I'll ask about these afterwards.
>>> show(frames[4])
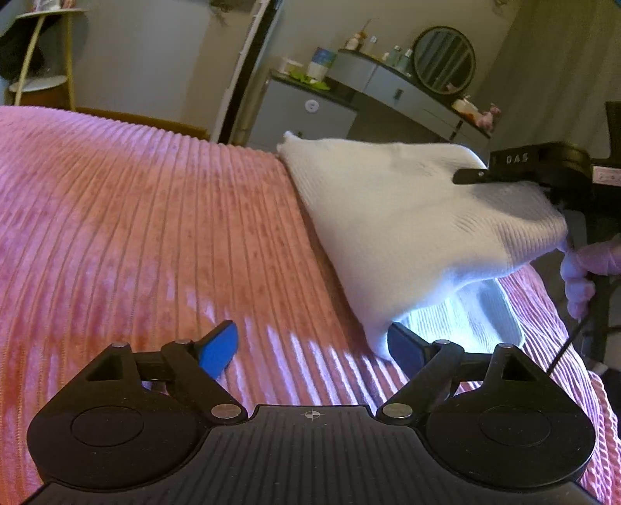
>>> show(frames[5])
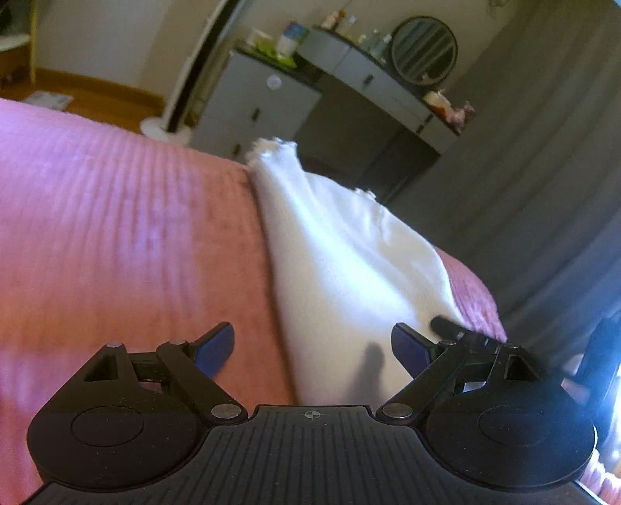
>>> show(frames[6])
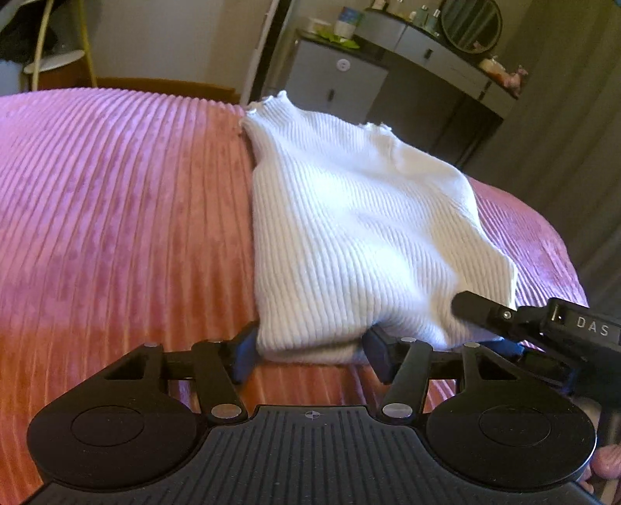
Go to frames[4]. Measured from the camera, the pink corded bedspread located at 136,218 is 16.8 cm away.
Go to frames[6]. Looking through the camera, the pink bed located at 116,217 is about 16.2 cm away.
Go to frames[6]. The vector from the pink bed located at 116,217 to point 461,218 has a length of 25.6 cm.
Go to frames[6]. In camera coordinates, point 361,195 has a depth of 21.1 cm.
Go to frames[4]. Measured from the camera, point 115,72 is 111.4 cm away.
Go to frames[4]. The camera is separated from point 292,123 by 112.4 cm.
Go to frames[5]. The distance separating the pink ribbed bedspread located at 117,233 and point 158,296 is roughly 5.7 cm.
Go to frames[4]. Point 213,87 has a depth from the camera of 133.6 cm.
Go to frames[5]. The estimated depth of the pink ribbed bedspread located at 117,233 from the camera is 16.8 cm.
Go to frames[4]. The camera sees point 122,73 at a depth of 113.3 cm.
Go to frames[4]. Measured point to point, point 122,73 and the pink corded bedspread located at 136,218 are 168.5 cm apart.
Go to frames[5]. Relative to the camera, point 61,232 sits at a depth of 13.8 cm.
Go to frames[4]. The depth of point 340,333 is 17.8 cm.
